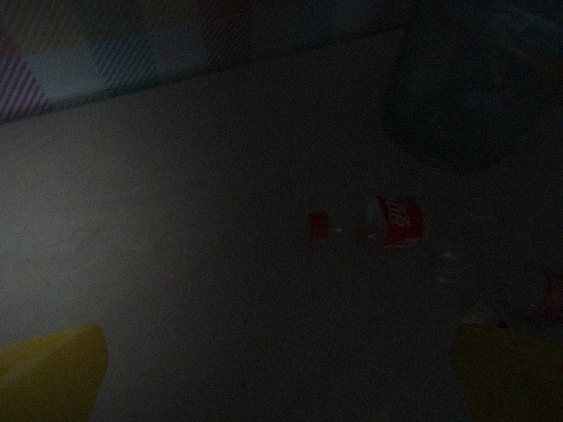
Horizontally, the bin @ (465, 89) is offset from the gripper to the right.
